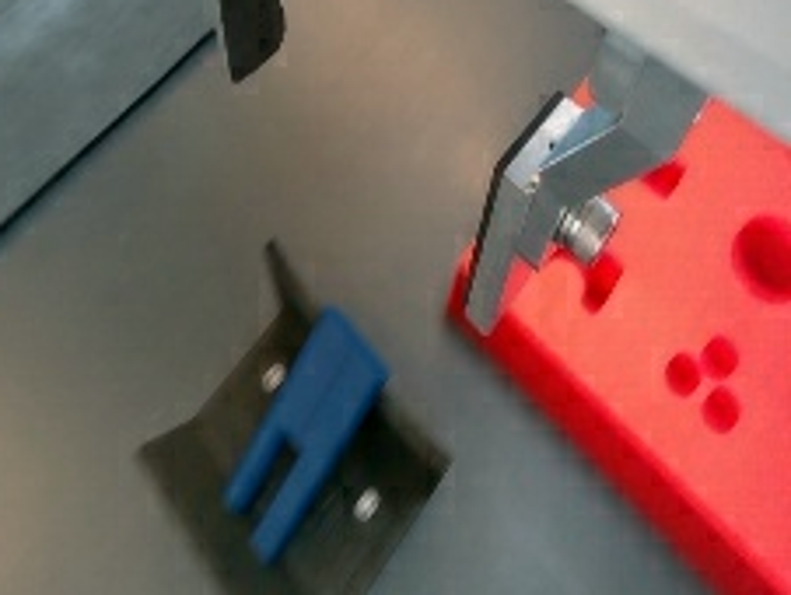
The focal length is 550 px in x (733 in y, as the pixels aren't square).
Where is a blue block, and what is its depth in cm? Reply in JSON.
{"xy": [334, 379], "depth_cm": 26.0}
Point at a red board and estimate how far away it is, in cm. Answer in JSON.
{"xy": [666, 362], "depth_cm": 27.4}
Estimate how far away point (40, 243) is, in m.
0.367
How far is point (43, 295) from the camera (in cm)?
35.5
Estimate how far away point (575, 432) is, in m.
0.302
